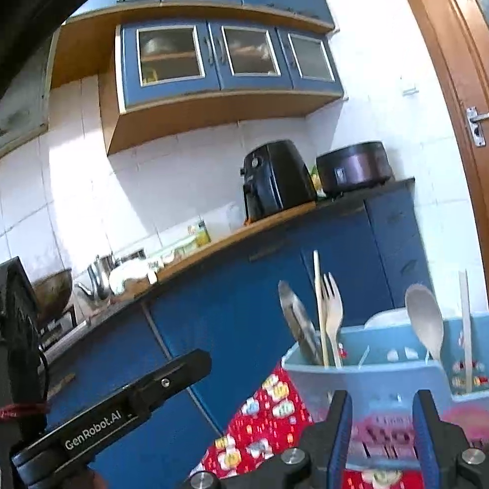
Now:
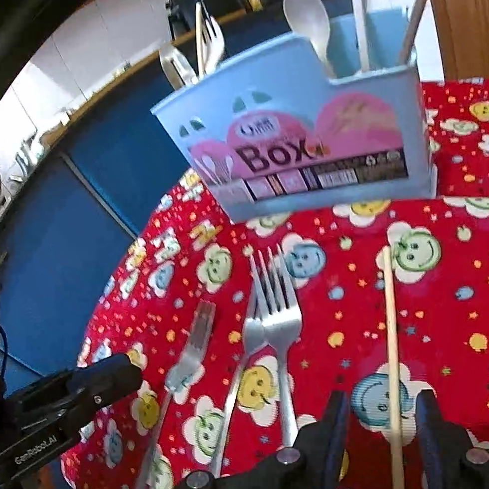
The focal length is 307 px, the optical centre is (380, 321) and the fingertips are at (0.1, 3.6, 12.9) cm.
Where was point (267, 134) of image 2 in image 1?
[396, 425]
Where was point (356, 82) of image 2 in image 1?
[469, 401]
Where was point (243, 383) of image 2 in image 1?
out of view
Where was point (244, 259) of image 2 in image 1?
out of view
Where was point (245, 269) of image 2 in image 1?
out of view
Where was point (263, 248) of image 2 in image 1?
out of view
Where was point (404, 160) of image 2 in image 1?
out of view
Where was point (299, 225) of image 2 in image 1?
[410, 486]
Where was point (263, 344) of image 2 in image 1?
out of view
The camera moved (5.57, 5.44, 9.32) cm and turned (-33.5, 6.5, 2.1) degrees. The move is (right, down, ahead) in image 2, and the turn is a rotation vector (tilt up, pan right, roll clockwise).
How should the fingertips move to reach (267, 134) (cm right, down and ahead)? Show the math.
Match in image 1: (396, 425)
Lens distortion: too large to triangulate
Estimated depth ≈ 15.9 cm
Right of the camera ≈ -7.2 cm
Down from the camera ≈ -12.0 cm
From the fingertips = (right, down, depth) - fingertips = (-7.2, -12.0, 15.9) - (0.1, 3.6, 12.9) = (-7.3, -15.6, 3.0) cm
Between the fingers? no
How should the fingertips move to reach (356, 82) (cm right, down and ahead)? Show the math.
Match in image 1: (469, 401)
Lens distortion: too large to triangulate
Estimated depth ≈ 12.9 cm
Right of the camera ≈ -1.3 cm
Down from the camera ≈ -13.0 cm
From the fingertips = (right, down, depth) - fingertips = (-1.3, -13.0, 12.9) - (0.1, 3.6, 12.9) = (-1.4, -16.6, 0.0) cm
Between the fingers? no
